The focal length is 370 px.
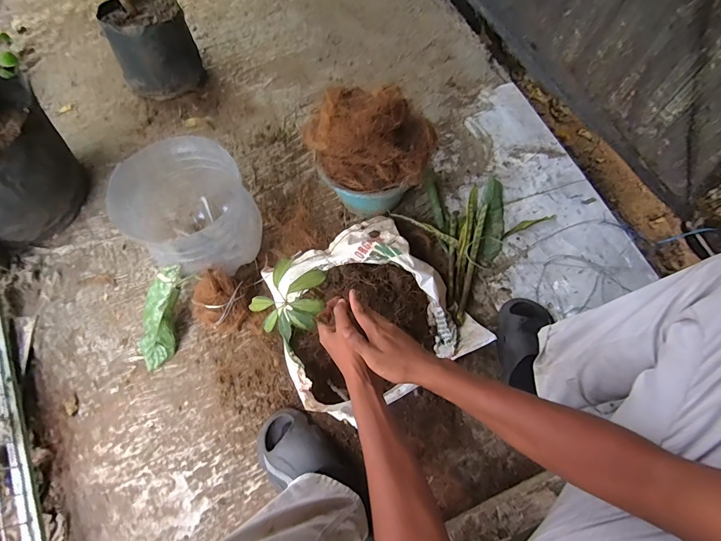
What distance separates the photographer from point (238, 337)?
0.83m

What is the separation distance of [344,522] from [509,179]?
86.6 cm

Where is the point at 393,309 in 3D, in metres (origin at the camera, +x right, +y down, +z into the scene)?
(0.072, 0.086, 0.807)

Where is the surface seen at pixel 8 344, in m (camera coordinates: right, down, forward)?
(-0.777, 0.164, 0.812)

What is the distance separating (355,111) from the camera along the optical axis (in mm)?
706

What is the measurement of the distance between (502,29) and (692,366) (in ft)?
4.02

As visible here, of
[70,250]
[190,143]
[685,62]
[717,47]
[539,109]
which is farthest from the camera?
[539,109]

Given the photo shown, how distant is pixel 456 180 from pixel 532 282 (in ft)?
1.08

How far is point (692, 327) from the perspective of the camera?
0.40 m

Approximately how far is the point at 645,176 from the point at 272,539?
3.698 feet

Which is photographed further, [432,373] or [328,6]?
[328,6]

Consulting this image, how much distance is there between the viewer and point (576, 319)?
0.62 meters

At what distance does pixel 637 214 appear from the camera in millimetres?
1732

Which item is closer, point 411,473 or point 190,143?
point 411,473

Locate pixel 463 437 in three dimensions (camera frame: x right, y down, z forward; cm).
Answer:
(20.3, 32.9, 72.8)

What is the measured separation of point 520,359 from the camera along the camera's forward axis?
0.73m

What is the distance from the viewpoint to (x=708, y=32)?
3.492 feet

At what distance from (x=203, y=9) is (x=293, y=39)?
37.5 centimetres

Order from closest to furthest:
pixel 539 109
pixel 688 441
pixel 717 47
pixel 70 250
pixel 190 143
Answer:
pixel 688 441 < pixel 190 143 < pixel 70 250 < pixel 717 47 < pixel 539 109

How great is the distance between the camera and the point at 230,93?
1.15 metres

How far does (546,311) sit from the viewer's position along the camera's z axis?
2.685 ft

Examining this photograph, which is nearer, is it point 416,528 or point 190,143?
point 416,528

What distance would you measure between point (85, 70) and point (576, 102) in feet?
5.08
